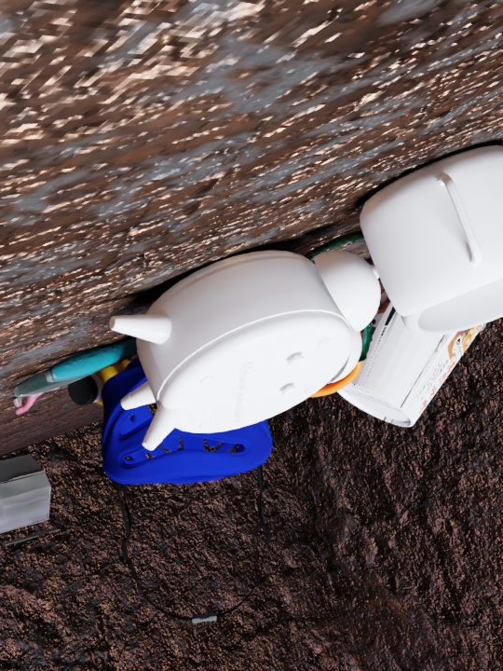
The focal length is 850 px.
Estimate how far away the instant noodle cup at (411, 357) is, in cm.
82.8
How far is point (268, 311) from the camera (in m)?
0.575
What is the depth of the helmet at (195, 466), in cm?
74.0
